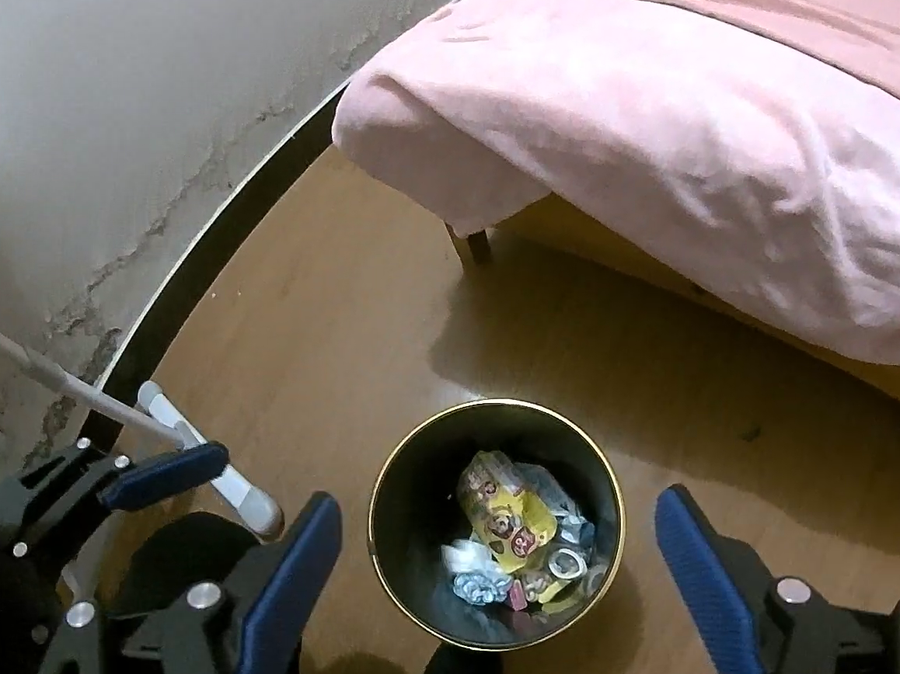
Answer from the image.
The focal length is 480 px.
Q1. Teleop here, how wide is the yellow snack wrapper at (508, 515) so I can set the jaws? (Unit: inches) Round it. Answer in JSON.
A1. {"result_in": 3}

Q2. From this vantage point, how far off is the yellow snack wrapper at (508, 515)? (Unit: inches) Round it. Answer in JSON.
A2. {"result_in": 21}

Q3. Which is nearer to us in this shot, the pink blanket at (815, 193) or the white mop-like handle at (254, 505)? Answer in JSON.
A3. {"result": "pink blanket"}

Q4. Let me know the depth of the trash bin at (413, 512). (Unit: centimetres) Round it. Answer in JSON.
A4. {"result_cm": 52}

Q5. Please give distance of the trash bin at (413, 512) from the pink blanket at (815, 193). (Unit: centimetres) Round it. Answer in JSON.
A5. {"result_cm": 50}

